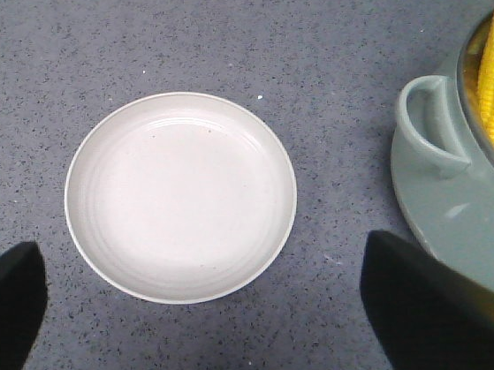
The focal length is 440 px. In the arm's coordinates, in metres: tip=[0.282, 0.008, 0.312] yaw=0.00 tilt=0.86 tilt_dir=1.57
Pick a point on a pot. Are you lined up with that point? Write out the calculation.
Pot: pixel (444, 154)
Going straight down, the gripper lands at: (195, 343)
Gap right in the image ≈ 0.156 m
Gap up in the image ≈ 0.102 m
Image right, in the arm's axes = (cos(yaw), sin(yaw)) = (cos(0.00), sin(0.00)) = (1.000, 0.000)
Image up, in the arm's axes = (-sin(yaw), cos(yaw)) = (0.000, 1.000)
Move = gap right · image right + gap up · image up = 0.156 · (1.000, 0.000) + 0.102 · (0.000, 1.000) = (0.156, 0.102) m
New position = tip + move = (0.282, 0.008) + (0.156, 0.102) = (0.438, 0.110) m
Distance to move = √(0.156² + 0.102²) = 0.186 m
Lined up (within 0.02 m)? 0.186 ≥ 0.02, so no
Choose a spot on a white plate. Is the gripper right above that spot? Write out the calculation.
White plate: pixel (182, 193)
Going straight down, the gripper lands at: (195, 343)
Gap right in the image ≈ -0.012 m
Gap up in the image ≈ 0.121 m
Image right, in the arm's axes = (cos(yaw), sin(yaw)) = (cos(0.00), sin(0.00)) = (1.000, 0.000)
Image up, in the arm's axes = (-sin(yaw), cos(yaw)) = (0.000, 1.000)
Move = gap right · image right + gap up · image up = -0.012 · (1.000, 0.000) + 0.121 · (0.000, 1.000) = (-0.012, 0.121) m
New position = tip + move = (0.282, 0.008) + (-0.012, 0.121) = (0.270, 0.129) m
Distance to move = √((-0.012)² + 0.121²) = 0.122 m
Lined up (within 0.02 m)? 0.122 ≥ 0.02, so no
